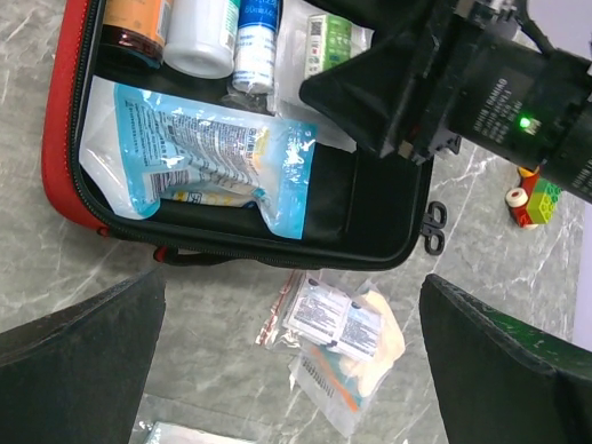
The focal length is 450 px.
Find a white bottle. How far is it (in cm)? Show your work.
Pixel: (205, 15)
Opposite edges: (173, 8), (237, 16)
Span in the image = sqrt((237 - 173)^2 + (16 - 8)^2) = 64 px
True span ≈ 4.0 cm
Distance = focal length * true span / span in the image = 450 * 4.0 / 64 = 28.1 cm
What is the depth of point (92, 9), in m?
0.207
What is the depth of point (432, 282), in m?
0.135
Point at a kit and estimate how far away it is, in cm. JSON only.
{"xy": [365, 200], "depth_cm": 39.5}
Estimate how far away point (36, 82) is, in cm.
26.8
